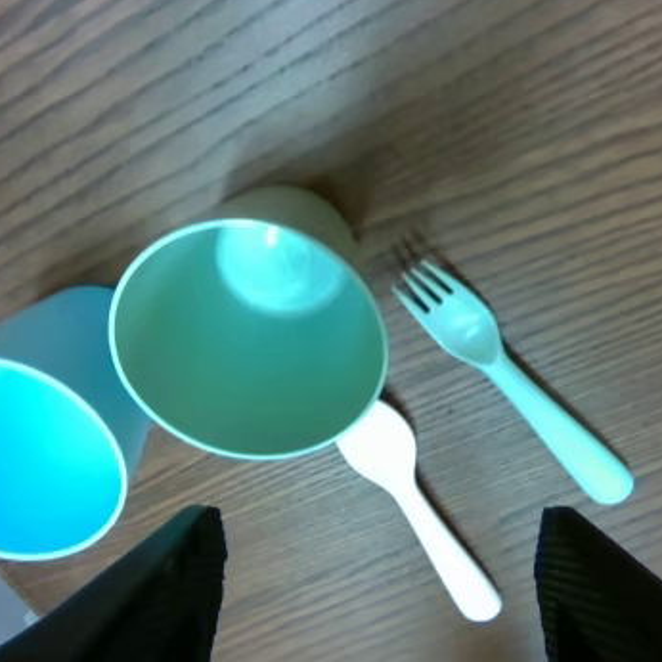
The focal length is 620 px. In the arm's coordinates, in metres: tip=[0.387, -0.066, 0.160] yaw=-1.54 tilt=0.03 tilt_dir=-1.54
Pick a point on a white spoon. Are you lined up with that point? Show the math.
White spoon: pixel (377, 444)
Where the gripper would land: (358, 244)
Offset right in the picture ≈ 0.008 m
Offset up in the picture ≈ -0.094 m
Picture right, in the arm's axes = (cos(yaw), sin(yaw)) = (cos(-1.54), sin(-1.54)) = (0.031, -1.000)
Picture up, in the arm's axes = (-sin(yaw), cos(yaw)) = (1.000, 0.031)
Move = offset right × picture right + offset up × picture up = 0.008 × (0.031, -1.000) + (-0.094) × (1.000, 0.031) = (-0.094, -0.011) m
New position = tip + move = (0.387, -0.066) + (-0.094, -0.011) = (0.293, -0.077) m
Length of the move = √((-0.094)² + (-0.011)²) = 0.095 m
Lined up (within 0.02 m)? 0.095 ≥ 0.02, so no
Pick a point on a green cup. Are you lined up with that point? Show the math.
Green cup: pixel (245, 328)
Where the gripper would land: (358, 244)
Offset right in the picture ≈ -0.044 m
Offset up in the picture ≈ -0.035 m
Picture right, in the arm's axes = (cos(yaw), sin(yaw)) = (cos(-1.54), sin(-1.54)) = (0.031, -1.000)
Picture up, in the arm's axes = (-sin(yaw), cos(yaw)) = (1.000, 0.031)
Move = offset right × picture right + offset up × picture up = -0.044 × (0.031, -1.000) + (-0.035) × (1.000, 0.031) = (-0.036, 0.043) m
New position = tip + move = (0.387, -0.066) + (-0.036, 0.043) = (0.351, -0.023) m
Length of the move = √((-0.036)² + 0.043²) = 0.056 m
Lined up (within 0.02 m)? 0.056 ≥ 0.02, so no
